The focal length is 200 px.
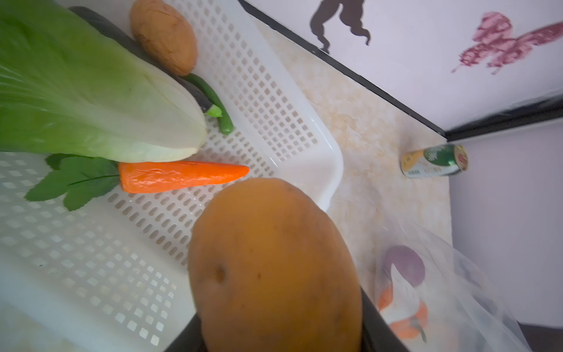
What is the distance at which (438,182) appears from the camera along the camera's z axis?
57.9 centimetres

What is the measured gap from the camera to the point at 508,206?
0.54 meters

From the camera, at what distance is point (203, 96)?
254mm

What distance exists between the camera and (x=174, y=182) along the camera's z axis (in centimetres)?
22.6

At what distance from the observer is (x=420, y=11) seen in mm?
360

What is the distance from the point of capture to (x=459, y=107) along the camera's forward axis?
1.918 ft

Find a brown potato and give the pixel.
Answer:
[274,265]

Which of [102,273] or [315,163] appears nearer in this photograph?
[102,273]

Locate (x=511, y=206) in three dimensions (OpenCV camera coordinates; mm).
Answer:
(619, 101, 534)

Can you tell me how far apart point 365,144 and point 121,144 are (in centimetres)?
42.6

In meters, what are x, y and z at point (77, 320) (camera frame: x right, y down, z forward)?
(-0.132, 0.091, 0.125)

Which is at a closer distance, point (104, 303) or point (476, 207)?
point (104, 303)

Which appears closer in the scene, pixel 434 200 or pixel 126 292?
pixel 126 292

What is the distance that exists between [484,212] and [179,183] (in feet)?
2.62

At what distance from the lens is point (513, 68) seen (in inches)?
17.67

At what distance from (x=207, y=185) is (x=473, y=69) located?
63.2cm

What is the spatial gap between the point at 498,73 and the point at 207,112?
65.9 cm

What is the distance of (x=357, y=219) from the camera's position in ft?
1.32
